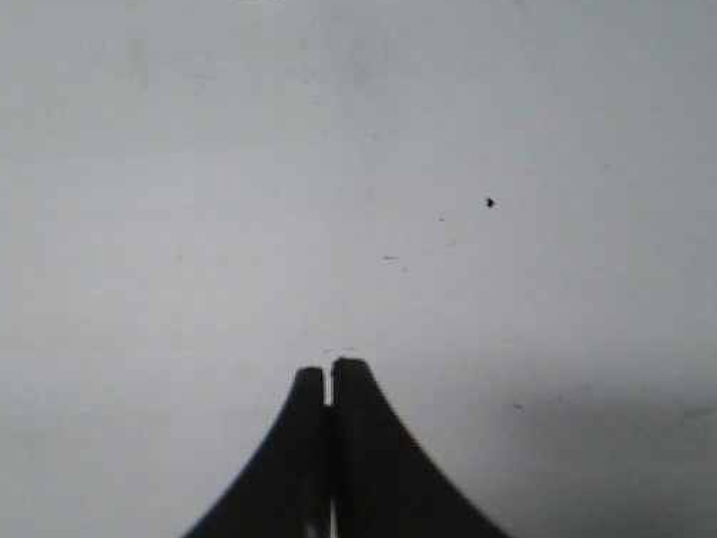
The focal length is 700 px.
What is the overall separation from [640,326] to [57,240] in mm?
297

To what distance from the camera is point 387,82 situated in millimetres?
371

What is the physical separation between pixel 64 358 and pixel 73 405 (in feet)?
0.078

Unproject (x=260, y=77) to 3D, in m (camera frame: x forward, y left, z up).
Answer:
(0.373, 0.053, 0.103)

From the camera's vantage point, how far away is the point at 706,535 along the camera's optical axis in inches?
13.21

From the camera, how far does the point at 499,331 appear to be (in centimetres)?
35.0

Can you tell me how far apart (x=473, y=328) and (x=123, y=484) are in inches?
7.36

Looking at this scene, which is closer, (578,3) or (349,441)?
(349,441)

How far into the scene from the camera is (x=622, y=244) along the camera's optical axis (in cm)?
35.5

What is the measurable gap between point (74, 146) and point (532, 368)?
0.863 feet

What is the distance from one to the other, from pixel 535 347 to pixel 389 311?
72 mm

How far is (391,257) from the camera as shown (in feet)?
1.171

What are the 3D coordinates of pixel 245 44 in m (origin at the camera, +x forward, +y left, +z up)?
(0.375, 0.061, 0.122)

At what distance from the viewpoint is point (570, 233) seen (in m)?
0.356

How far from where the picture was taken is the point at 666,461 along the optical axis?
34.0cm

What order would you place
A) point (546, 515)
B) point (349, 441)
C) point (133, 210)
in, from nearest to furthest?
point (349, 441)
point (546, 515)
point (133, 210)

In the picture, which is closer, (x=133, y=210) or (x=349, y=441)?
(x=349, y=441)

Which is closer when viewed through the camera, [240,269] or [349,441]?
[349,441]

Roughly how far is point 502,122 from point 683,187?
9.4 cm

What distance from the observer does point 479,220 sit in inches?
14.12

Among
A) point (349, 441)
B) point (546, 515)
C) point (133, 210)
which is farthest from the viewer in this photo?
point (133, 210)

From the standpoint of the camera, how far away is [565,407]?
345 millimetres

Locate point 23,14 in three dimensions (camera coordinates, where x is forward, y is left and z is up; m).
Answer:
(0.381, 0.188, 0.142)
